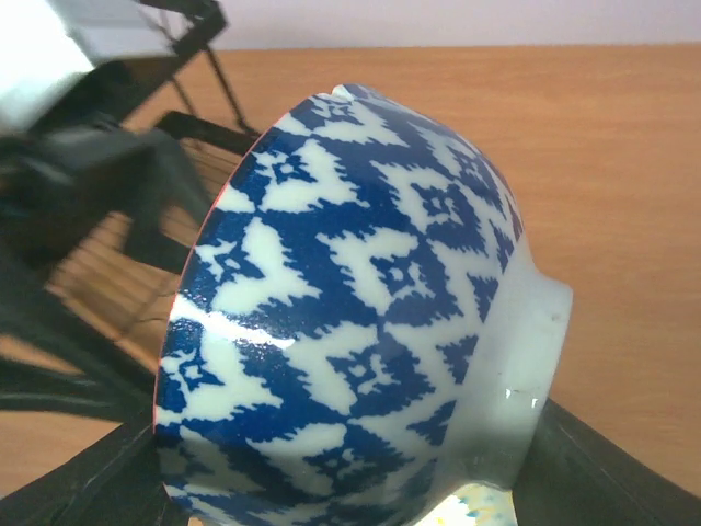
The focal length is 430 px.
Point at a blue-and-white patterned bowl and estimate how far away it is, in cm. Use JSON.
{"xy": [362, 318], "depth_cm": 6.3}
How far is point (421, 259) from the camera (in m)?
0.067
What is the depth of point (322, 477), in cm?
6.7
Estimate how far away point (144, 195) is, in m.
0.206
